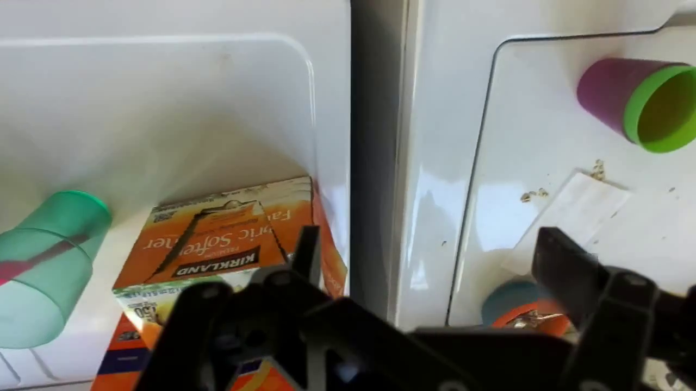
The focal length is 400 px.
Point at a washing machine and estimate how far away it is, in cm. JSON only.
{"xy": [521, 125], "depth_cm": 45.2}
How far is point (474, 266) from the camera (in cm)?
56.9
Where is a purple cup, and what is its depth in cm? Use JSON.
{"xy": [606, 92], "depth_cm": 38.4}
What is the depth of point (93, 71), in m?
0.356
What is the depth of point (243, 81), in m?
0.379
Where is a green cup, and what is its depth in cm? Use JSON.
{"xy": [657, 114], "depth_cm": 38.2}
